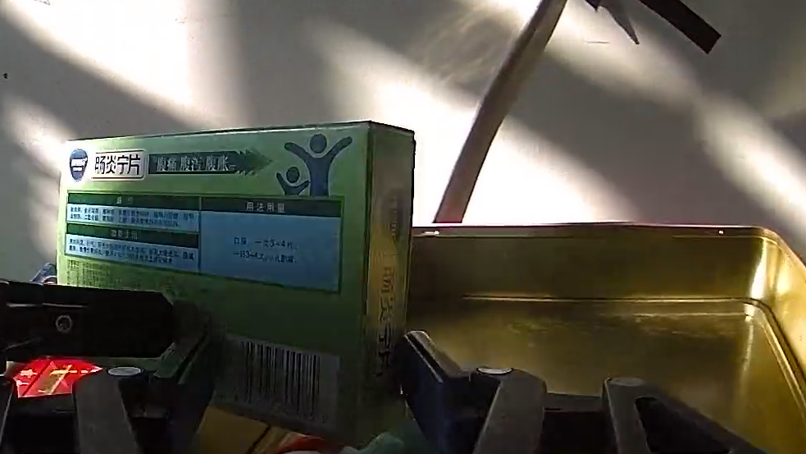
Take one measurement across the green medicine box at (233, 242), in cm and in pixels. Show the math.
Real size ≈ 6.6 cm
Edges: (224, 406), (240, 130)
Size in pixels = √((240 − 224)² + (406 − 130)²) = 276 px
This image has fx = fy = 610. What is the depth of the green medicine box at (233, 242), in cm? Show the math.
Depth = focal length × real size / size in pixels = 610 × 6.6 / 276 = 14.6 cm
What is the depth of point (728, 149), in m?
0.379
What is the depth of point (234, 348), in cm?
13.9
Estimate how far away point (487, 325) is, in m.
0.406
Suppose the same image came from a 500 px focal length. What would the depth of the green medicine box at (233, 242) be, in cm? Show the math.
Depth = focal length × real size / size in pixels = 500 × 6.6 / 276 = 12.0 cm
